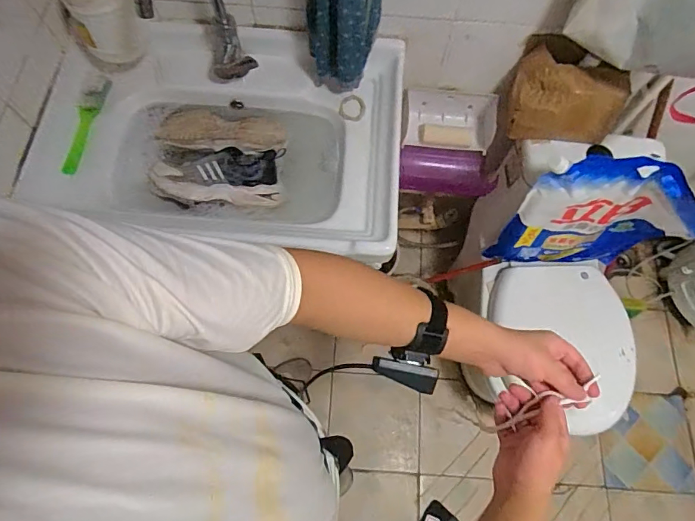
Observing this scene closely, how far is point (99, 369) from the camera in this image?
0.24 metres

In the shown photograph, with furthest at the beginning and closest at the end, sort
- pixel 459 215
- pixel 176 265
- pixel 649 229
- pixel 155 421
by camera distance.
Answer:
pixel 459 215 > pixel 649 229 > pixel 176 265 > pixel 155 421

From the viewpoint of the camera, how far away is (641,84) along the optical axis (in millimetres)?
968

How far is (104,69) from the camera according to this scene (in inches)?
33.63

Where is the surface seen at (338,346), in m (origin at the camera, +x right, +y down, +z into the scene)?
(-0.032, 0.299, 1.519)

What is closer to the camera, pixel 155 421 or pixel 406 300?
pixel 155 421

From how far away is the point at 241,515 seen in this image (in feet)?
1.03

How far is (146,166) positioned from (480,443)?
1.20 m

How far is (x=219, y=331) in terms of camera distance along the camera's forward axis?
1.111 ft

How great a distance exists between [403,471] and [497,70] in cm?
114.6

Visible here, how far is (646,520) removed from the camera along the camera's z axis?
52.05 inches

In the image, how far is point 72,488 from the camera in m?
0.21

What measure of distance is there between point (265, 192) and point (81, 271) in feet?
2.04

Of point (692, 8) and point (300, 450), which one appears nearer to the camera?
point (300, 450)

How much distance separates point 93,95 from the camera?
840 millimetres

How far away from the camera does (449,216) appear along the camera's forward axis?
54.54 inches

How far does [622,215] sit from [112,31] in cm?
108.7

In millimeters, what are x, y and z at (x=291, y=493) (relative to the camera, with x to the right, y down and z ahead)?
(-49, 205, 384)

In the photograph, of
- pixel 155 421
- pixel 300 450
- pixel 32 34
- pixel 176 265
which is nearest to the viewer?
pixel 155 421

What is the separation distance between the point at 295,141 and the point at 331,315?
0.58 meters

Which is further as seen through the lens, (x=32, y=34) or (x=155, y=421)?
(x=32, y=34)

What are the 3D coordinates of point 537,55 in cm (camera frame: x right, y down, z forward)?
(38.1, -41.2, 87.9)

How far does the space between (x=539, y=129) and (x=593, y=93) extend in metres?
0.12
